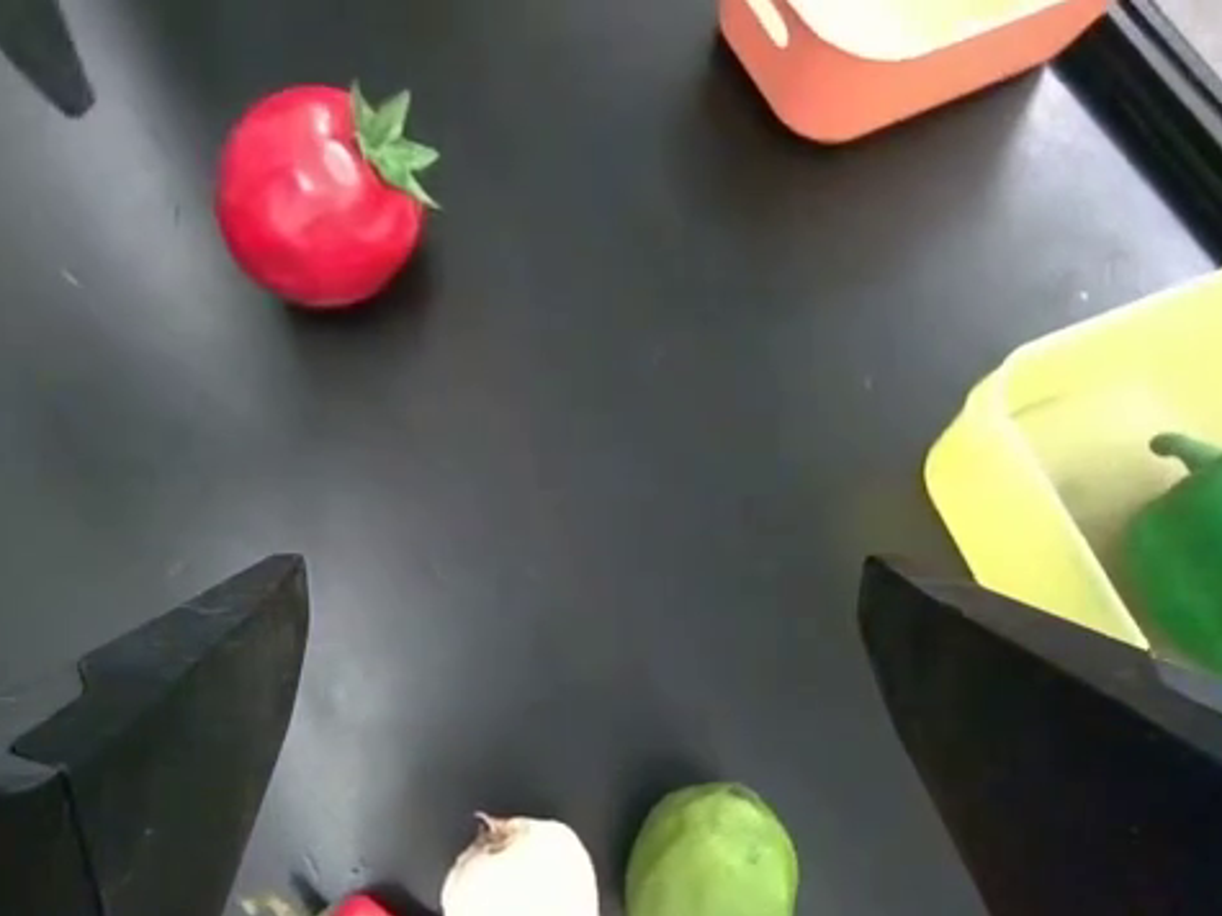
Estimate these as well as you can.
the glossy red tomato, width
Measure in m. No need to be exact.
~0.07 m
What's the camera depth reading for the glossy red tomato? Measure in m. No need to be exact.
~0.25 m
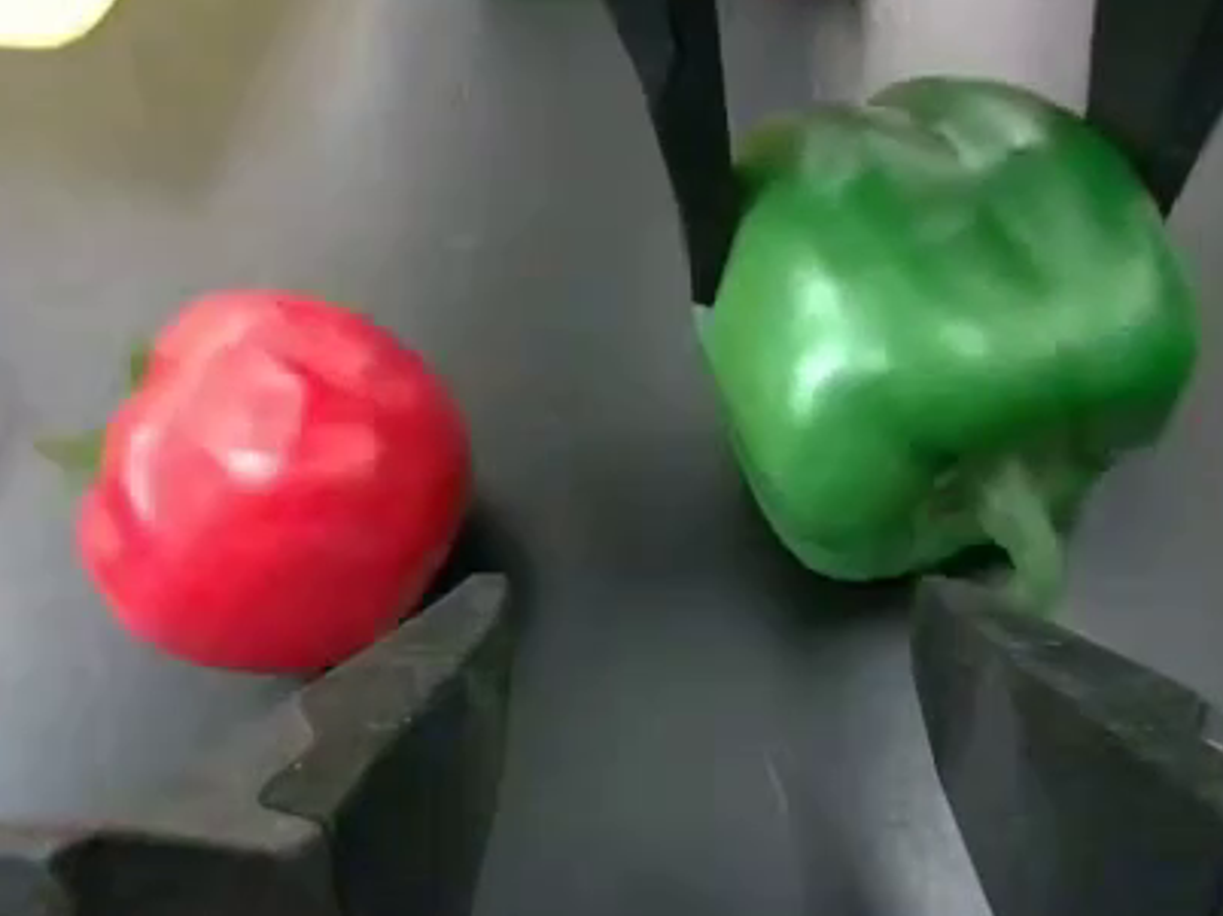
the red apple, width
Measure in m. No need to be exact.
~0.06 m
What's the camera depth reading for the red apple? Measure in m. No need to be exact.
~0.16 m
